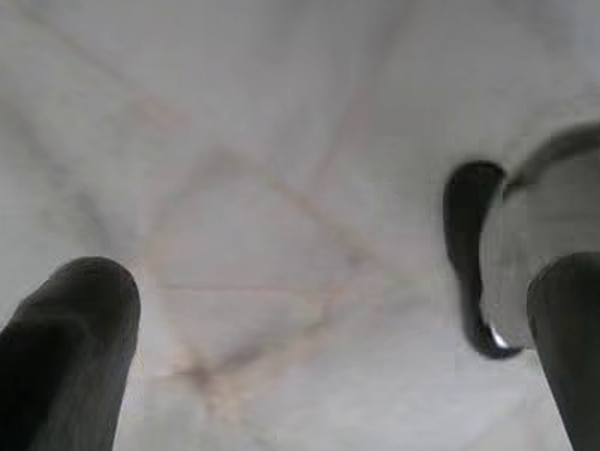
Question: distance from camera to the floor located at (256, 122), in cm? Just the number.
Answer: 58.5

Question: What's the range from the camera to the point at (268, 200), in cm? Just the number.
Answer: 59.5

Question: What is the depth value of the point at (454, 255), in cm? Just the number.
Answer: 58.1

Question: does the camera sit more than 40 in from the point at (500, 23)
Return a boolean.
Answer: false

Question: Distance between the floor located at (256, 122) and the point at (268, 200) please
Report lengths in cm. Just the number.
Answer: 7.5

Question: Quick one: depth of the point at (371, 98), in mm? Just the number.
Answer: 571

